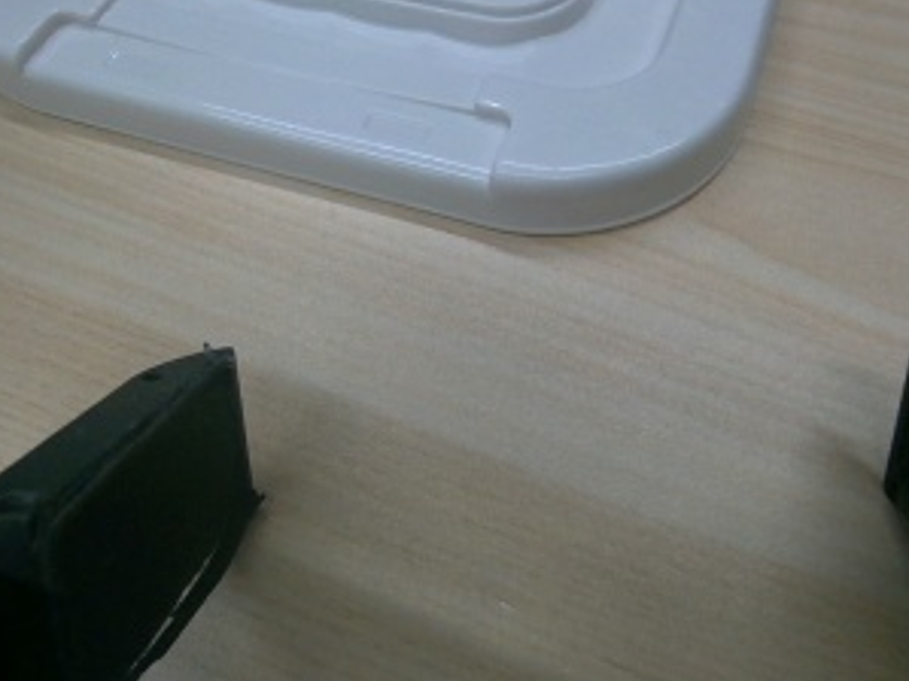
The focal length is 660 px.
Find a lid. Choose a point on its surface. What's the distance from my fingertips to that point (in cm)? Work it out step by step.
Where the fingertips would meet: at (558, 366), depth ≈ 11.2 cm
Lid: at (366, 68), depth ≈ 12.4 cm
Ahead = object depth - fingertip depth = 12.4 - 11.2 = 1.2 cm
Right of the fingertips ≈ -3.5 cm
Down from the fingertips ≈ -5.5 cm
Distance = sqrt(ahead^2 + right^2 + down^2) = sqrt(1.2^2 + (-3.5)^2 + (-5.5)^2) = 6.6 cm
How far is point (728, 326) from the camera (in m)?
0.109
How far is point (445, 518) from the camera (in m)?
0.095
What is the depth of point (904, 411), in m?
0.081
